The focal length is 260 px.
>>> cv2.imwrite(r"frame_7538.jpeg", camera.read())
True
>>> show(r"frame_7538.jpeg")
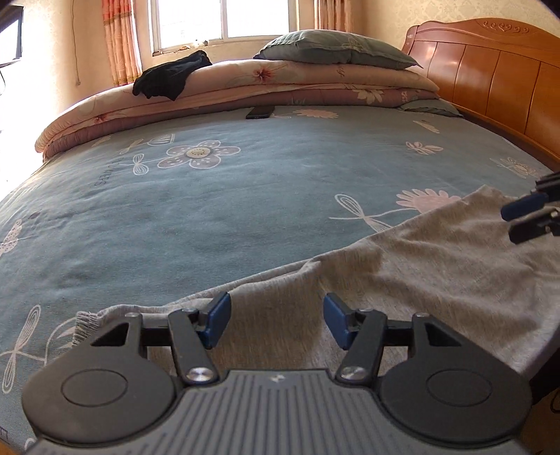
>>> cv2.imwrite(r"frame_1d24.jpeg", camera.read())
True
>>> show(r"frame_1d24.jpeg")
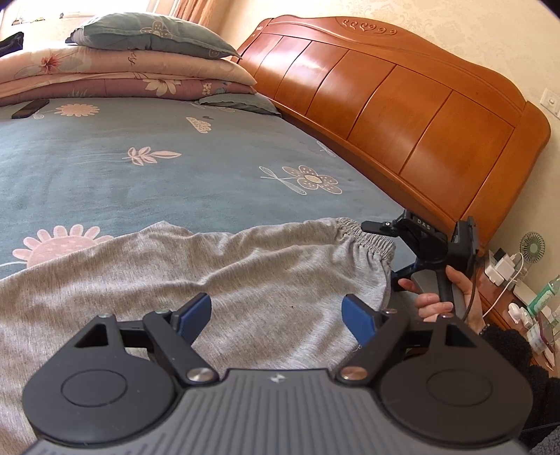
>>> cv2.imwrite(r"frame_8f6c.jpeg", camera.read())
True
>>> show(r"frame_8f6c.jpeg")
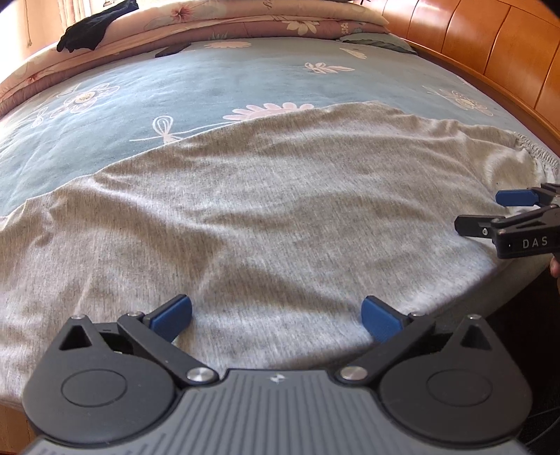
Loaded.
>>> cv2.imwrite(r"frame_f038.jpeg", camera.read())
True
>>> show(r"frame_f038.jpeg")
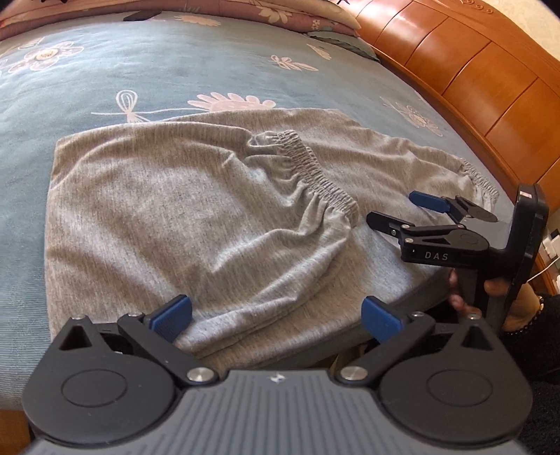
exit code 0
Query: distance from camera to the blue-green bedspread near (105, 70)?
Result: The camera sees the blue-green bedspread near (105, 70) at a depth of 26.6 centimetres.
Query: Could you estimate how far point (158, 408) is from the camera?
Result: From where the picture was taken, point (158, 408) is about 4.5 centimetres away.
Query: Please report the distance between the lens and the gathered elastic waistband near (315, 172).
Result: The range from the camera to the gathered elastic waistband near (315, 172) is 20.8 centimetres.
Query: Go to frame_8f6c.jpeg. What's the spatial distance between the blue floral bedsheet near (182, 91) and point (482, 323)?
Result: Going straight from the blue floral bedsheet near (182, 91) to point (482, 323) covers 46.1 centimetres.
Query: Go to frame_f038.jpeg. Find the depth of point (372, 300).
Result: The distance from the camera to point (372, 300) is 12.5 centimetres.
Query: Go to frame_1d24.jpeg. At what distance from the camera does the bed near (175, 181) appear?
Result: From the look of it, the bed near (175, 181) is 42.9 centimetres from the camera.
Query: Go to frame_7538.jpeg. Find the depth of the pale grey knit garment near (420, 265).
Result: The pale grey knit garment near (420, 265) is at a depth of 24.5 centimetres.
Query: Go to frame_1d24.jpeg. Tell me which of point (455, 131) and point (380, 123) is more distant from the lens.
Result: Of point (455, 131) and point (380, 123), the one farther from the camera is point (380, 123).
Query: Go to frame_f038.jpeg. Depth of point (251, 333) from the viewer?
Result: Point (251, 333) has a depth from the camera of 15.1 centimetres.
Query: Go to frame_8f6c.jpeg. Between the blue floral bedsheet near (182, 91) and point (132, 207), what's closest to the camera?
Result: Depth-wise, of the blue floral bedsheet near (182, 91) and point (132, 207), the nearer is point (132, 207).
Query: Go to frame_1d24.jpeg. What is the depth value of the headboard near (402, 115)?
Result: The distance from the camera to the headboard near (402, 115) is 76.8 centimetres.
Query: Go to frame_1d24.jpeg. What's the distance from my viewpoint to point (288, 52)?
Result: Looking through the camera, point (288, 52) is about 115.7 centimetres away.
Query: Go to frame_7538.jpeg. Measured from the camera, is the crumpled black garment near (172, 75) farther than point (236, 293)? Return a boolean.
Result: true
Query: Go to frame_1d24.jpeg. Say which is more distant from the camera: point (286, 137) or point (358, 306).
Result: Comparing point (286, 137) with point (358, 306), the object at greater depth is point (286, 137).
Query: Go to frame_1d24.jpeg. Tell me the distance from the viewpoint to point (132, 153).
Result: Point (132, 153) is at a depth of 45.2 centimetres.
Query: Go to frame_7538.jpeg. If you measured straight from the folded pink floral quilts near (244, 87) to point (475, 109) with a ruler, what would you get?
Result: distance from the folded pink floral quilts near (244, 87) to point (475, 109) is roughly 114.4 centimetres
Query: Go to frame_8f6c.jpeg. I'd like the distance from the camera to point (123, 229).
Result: The camera is separated from point (123, 229) by 17.4 centimetres.
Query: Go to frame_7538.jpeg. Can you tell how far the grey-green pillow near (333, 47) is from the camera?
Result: From the look of it, the grey-green pillow near (333, 47) is 81.1 centimetres from the camera.
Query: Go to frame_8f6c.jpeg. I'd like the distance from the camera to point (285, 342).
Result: The z-distance from the camera to point (285, 342) is 13.4 centimetres.
